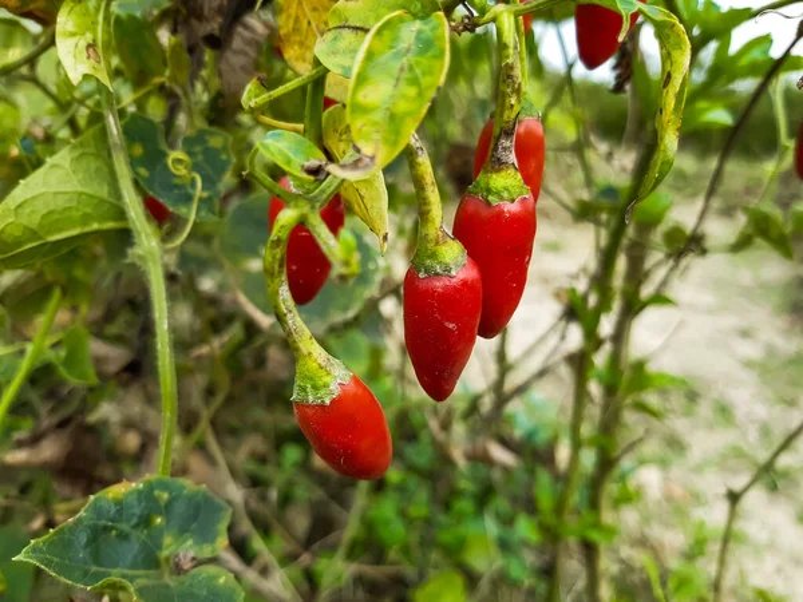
Input: How much does the green leaf at (396, 82) measure along its longest side in m? Format: JSON
Output: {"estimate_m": 0.025}
Input: How far is the green leaf at (396, 82) to the green calyx at (499, 186) in m? Format: JSON
Output: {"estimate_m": 0.037}
Input: Need the green calyx at (499, 186)'s length. Report lengths in m. Format: JSON
Output: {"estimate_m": 0.010}
Input: Which one is farther, camera-wise: the red chili pepper at (498, 253) or the green leaf at (396, 82)? Format: JSON
Output: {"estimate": "red chili pepper"}
